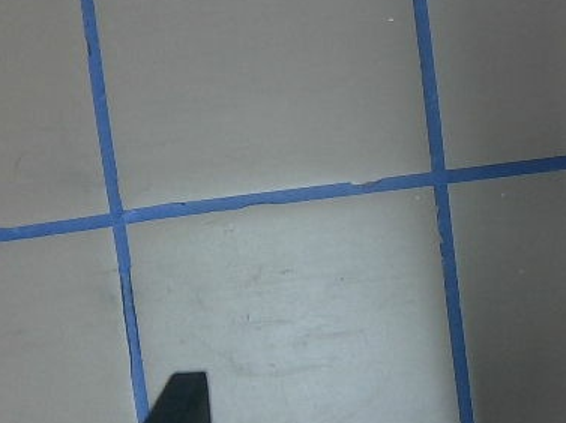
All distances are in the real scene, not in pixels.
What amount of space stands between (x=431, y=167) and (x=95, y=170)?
0.814 ft

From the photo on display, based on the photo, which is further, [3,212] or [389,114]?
[3,212]

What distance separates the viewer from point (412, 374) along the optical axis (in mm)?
495

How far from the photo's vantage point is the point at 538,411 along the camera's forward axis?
18.86 inches

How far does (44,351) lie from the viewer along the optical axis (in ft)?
1.778

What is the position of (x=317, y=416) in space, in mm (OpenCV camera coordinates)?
(25, 150, 507)

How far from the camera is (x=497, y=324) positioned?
1.589 ft

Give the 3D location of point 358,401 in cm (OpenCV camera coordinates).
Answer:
(5.4, 13.8, 50.1)

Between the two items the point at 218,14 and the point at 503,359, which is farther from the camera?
the point at 218,14

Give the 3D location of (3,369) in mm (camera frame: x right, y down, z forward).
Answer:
(-208, 119, 547)

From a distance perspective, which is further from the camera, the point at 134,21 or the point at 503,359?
the point at 134,21

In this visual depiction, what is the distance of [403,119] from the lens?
19.50 inches

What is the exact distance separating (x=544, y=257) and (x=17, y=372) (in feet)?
1.309

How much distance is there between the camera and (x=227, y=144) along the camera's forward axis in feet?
1.700

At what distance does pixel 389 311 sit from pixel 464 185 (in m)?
0.106

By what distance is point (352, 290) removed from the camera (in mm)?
503

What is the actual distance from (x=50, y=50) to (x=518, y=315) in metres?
0.395

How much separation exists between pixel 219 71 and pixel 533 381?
0.319m

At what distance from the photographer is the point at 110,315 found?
1.750ft

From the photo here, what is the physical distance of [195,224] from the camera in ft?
1.716

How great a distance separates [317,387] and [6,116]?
307 mm
